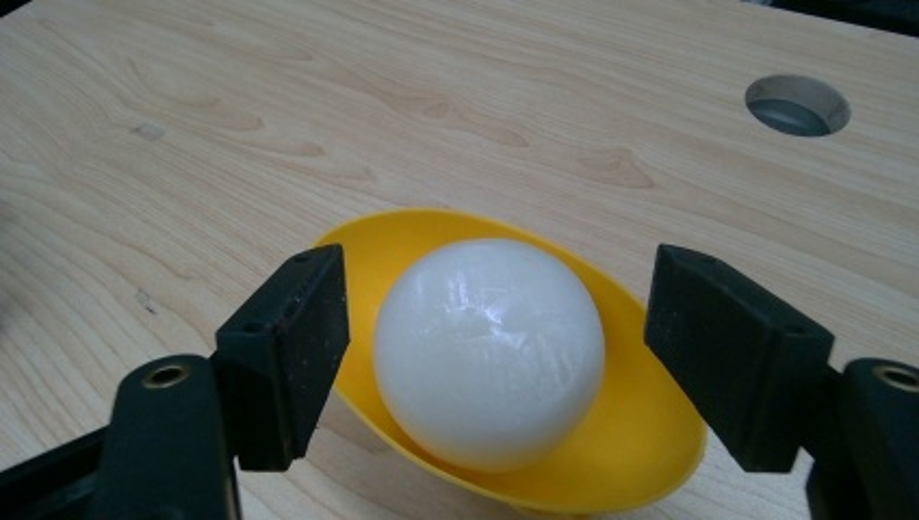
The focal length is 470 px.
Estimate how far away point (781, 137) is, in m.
0.24
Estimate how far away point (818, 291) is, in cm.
19.3
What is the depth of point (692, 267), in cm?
8.7
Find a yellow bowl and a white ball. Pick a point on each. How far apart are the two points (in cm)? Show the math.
Yellow bowl: at (629, 453), depth ~ 12.8 cm
White ball: at (488, 339), depth ~ 12.4 cm
Offset in the image plane ~ 5.0 cm
Depth offset = 12.8 - 12.4 = 0.4 cm
Straight-line distance = sqrt(offset in the image plane**2 + depth offset**2) = sqrt(5.0**2 + 0.4**2) = 5.0 cm
